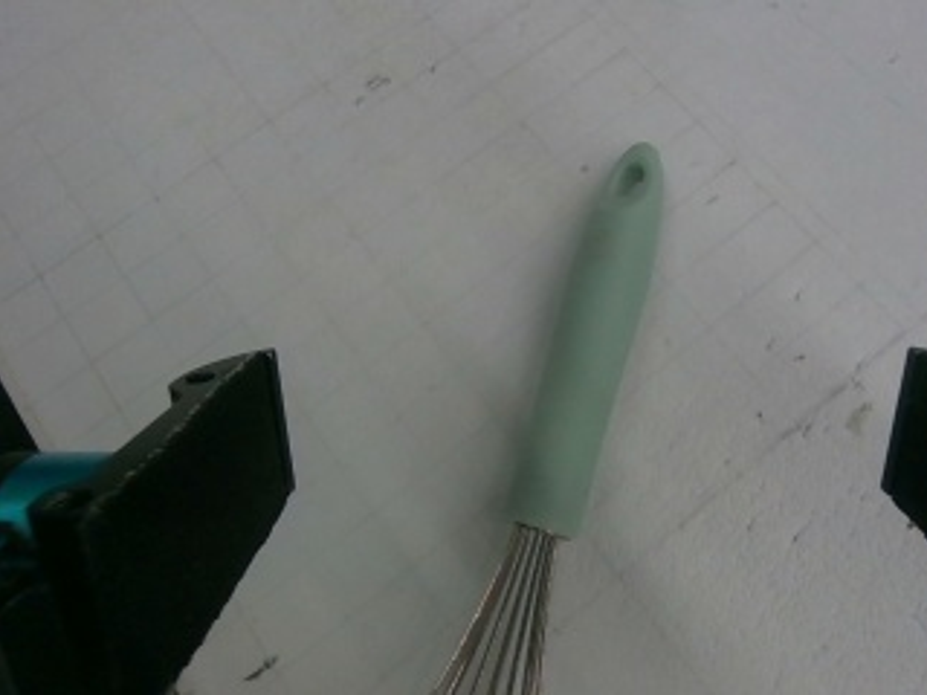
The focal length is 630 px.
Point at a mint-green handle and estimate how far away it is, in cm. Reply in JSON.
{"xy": [609, 276], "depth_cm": 18.2}
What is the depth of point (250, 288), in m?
0.210
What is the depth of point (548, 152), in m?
0.219
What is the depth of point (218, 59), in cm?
23.4
